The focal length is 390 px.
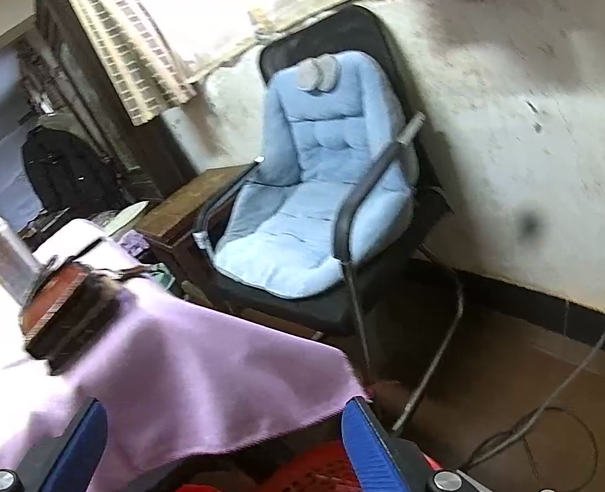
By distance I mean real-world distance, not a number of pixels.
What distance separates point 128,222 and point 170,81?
37.40 inches

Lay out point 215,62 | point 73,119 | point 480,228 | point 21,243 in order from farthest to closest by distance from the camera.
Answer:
1. point 73,119
2. point 215,62
3. point 480,228
4. point 21,243

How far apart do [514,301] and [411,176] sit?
52.9cm

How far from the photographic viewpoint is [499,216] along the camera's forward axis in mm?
896

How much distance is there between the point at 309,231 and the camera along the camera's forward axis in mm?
936

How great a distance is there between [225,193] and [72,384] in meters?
0.871

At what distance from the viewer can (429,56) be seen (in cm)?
75.6

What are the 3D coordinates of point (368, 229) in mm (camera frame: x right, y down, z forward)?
(128, -34, 745)

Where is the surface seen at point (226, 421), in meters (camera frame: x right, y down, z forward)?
(-0.050, 0.122, 0.247)

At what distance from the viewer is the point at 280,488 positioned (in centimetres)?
31.8

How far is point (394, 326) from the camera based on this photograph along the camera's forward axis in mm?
1224

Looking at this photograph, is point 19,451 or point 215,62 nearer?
point 19,451

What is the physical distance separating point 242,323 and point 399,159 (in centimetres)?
58.7

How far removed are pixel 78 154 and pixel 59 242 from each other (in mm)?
2027

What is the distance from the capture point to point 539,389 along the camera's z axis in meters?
0.819

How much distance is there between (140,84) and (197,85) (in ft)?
0.794

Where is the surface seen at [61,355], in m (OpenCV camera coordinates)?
(-0.175, 0.077, 0.236)

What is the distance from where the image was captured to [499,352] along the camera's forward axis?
0.971 meters

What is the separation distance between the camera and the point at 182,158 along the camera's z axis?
81.53 inches

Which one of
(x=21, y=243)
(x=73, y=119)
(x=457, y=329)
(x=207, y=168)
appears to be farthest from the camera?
(x=73, y=119)

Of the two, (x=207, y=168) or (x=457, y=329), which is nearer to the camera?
(x=457, y=329)

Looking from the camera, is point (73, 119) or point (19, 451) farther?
point (73, 119)

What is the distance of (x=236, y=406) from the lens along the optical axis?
0.252 meters
